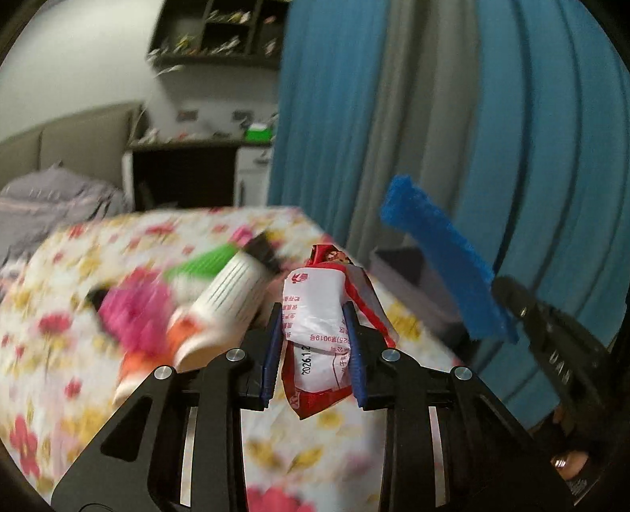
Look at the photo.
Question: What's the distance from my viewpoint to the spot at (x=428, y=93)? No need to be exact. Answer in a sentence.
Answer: It's about 46 centimeters away.

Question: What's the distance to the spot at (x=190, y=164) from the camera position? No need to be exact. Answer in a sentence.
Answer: That's 135 centimeters.

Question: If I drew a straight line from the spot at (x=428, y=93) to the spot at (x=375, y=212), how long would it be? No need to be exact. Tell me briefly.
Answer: Roughly 36 centimeters in a straight line.

